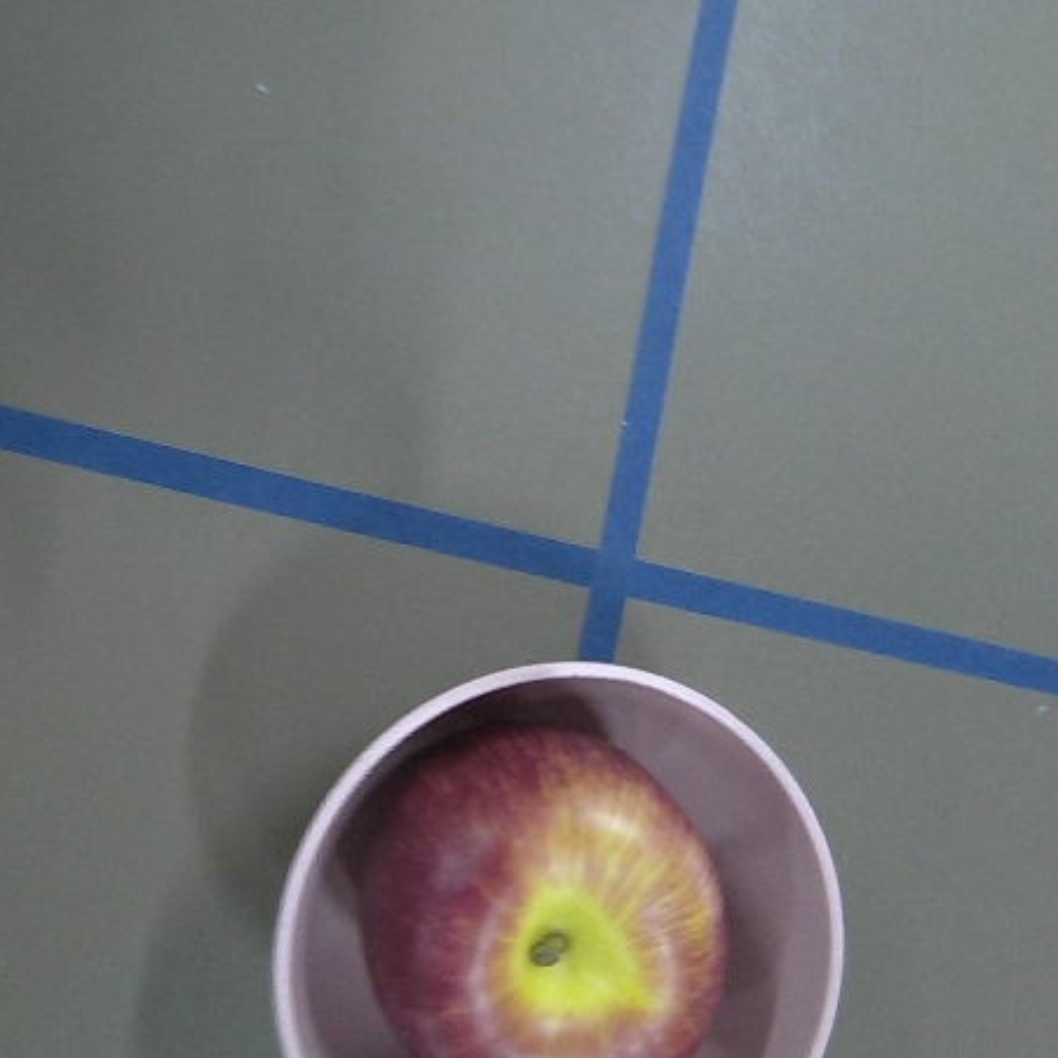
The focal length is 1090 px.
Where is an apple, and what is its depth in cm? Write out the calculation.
Pixel: (540, 916)
Edge pixels: (360, 901), (721, 901)
Apparent size = 721 - 360 = 361 px
Physical size ~ 7.9 cm
Depth = focal length * physical size / apparent size = 1090 * 7.9 / 361 = 23.9 cm
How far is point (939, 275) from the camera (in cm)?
30.4
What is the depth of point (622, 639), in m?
0.29
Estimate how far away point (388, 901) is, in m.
0.23
